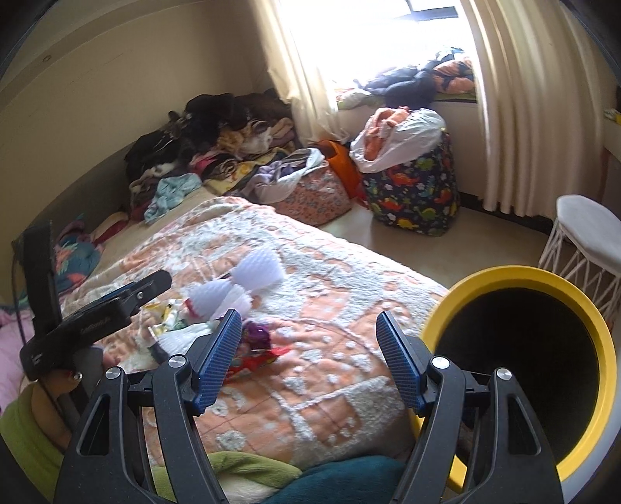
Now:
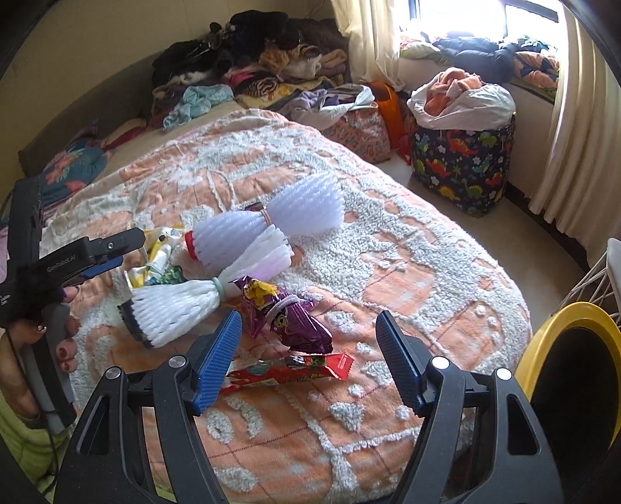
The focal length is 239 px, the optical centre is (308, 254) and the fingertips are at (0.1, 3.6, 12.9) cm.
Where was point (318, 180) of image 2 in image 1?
[260, 250]
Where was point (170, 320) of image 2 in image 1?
[183, 345]
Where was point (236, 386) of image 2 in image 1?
[226, 378]
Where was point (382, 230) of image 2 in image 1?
[312, 273]
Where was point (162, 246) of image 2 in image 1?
[171, 311]
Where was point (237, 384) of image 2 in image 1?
[227, 376]
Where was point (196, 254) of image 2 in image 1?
[194, 310]
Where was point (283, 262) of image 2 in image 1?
[244, 305]
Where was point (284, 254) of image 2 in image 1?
[243, 300]
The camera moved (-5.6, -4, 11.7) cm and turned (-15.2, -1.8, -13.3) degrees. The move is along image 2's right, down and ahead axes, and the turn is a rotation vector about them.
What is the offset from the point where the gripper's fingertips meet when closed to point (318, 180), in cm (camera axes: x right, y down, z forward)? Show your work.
In image 1: (260, 250)
Lens distortion: small
With the camera's turn undone = (260, 250) rotated by (15.2, 1.8, 13.3) degrees = (276, 175)
Parallax in x = 276 − 318 = -42 px
Pixels from centre = 276 − 308 = -32 px
Depth = (focal length × move right − pixels from centre × move ahead) ÷ parallax = (239 × (-5.6) − (-32) × 11.7) ÷ (-42) = (-1338.4 − (-374.4)) ÷ (-42) = -964 ÷ (-42) = 23.0 cm
Right of the camera ≈ 0.9 cm
Down from the camera ≈ -7.4 cm
Offset = (right, down, depth) − fingertips = (0.9, -7.4, 23.0) − (0.1, 3.6, 12.9) = (0.8, -11.0, 10.1) cm
Would the fingertips close on that exact spot? no
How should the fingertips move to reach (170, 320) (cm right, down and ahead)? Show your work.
In image 1: (183, 345)
Lens distortion: too large to triangulate
Depth ≈ 14.1 cm
Right of the camera ≈ -9.6 cm
Down from the camera ≈ 4.6 cm
Offset = (right, down, depth) − fingertips = (-9.6, 4.6, 14.1) − (0.1, 3.6, 12.9) = (-9.7, 1.0, 1.2) cm
Would the fingertips close on that exact spot? no
